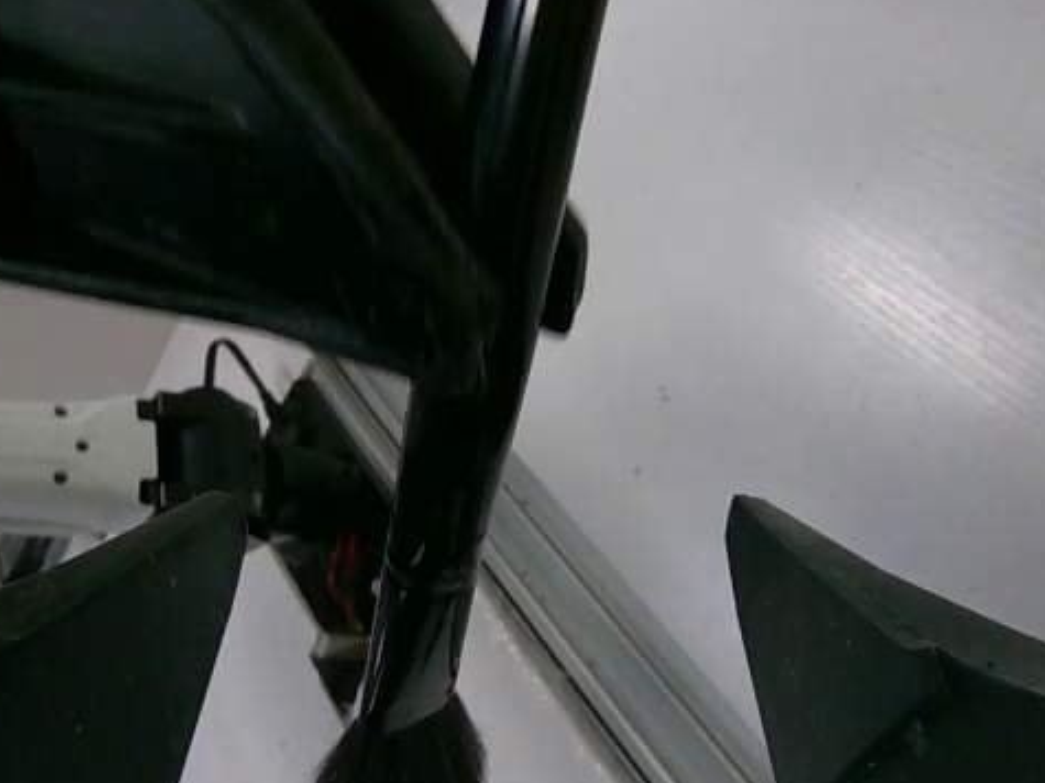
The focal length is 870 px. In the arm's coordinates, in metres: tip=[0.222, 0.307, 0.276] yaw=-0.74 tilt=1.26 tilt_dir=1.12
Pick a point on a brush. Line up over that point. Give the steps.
Brush: pixel (399, 779)
Where the gripper would land: (946, 589)
Gap right in the image ~ -0.010 m
Gap up in the image ~ -0.043 m
Image right, in the arm's axes = (cos(yaw), sin(yaw)) = (cos(-0.74), sin(-0.74)) = (0.738, -0.674)
Image up, in the arm's axes = (-sin(yaw), cos(yaw)) = (0.674, 0.738)
Move = gap right * image right + gap up * image up = -0.010 * (0.738, -0.674) + (-0.043) * (0.674, 0.738) = (-0.036, -0.025) m
New position = tip + move = (0.222, 0.307) + (-0.036, -0.025) = (0.186, 0.282) m
Distance to move = sqrt((-0.036)**2 + (-0.025)**2) = 0.044 m
Lined up before moving (within 0.02 m)? 0.044 >= 0.02, so no
